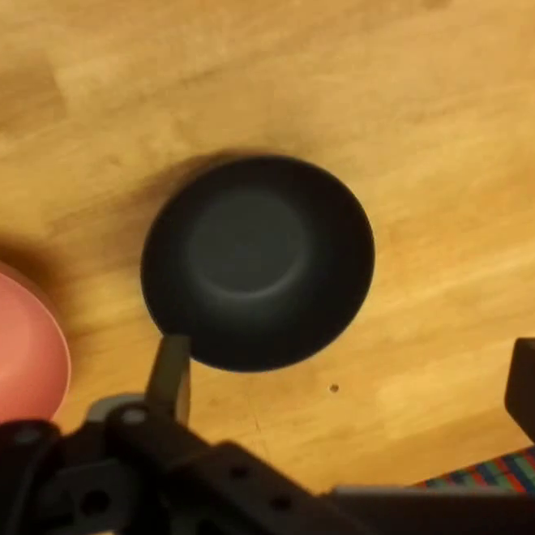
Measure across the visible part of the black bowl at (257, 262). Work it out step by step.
True size ≈ 16.5 cm
Edges: (175, 193), (341, 332)
Apparent size = √((341 - 175)² + (332 - 193)²) = 217 px
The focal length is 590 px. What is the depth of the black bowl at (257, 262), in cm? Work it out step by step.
Distance from the camera = focal length · true size / apparent size = 590 · 16.5 / 217 = 44.9 cm
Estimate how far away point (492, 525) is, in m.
0.089
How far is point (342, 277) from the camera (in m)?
0.464
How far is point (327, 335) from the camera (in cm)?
46.0
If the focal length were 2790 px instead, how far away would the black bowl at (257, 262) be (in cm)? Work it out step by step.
Distance from the camera = focal length · true size / apparent size = 2790 · 16.5 / 217 = 212.1 cm
